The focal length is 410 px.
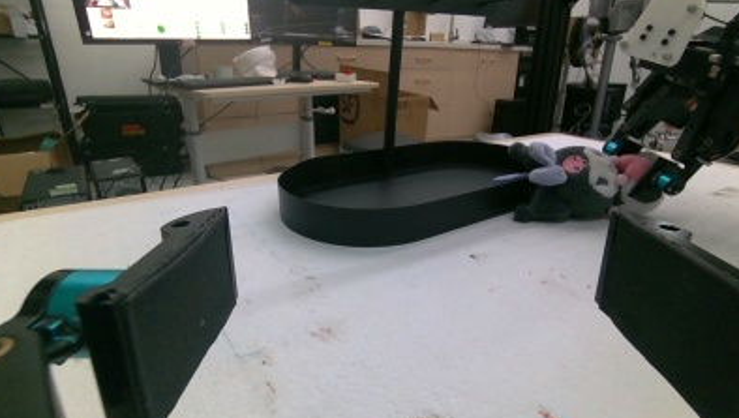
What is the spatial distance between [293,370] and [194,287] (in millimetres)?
125

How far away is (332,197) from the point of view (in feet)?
1.290

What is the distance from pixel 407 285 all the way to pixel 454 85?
3.181 metres

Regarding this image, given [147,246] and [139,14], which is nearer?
[147,246]

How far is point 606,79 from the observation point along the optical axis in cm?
332.9

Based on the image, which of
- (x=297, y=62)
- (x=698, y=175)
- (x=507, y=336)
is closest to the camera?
(x=507, y=336)

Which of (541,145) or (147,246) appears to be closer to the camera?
(147,246)

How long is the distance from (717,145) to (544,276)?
0.620 ft

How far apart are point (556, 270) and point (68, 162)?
2.476m

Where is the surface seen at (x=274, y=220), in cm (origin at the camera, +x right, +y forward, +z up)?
(-8.0, 34.7, -1.0)

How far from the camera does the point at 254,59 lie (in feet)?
5.725

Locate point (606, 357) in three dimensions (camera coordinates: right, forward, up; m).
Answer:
(0.116, 0.196, -0.072)

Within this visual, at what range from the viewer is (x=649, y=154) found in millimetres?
351

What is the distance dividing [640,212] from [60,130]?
290.9cm

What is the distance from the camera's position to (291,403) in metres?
0.169

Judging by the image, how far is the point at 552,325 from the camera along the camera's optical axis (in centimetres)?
21.8

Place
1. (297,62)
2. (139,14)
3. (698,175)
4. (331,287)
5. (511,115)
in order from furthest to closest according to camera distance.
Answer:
(511,115) → (297,62) → (139,14) → (698,175) → (331,287)

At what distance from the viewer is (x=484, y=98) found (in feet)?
11.117

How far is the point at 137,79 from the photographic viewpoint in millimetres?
2589

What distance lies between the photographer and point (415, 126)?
7.713 feet

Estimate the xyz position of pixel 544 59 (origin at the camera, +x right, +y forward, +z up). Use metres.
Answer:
(0.645, 1.475, 0.551)

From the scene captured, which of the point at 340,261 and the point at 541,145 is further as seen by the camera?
the point at 541,145

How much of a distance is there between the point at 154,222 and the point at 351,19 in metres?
1.864
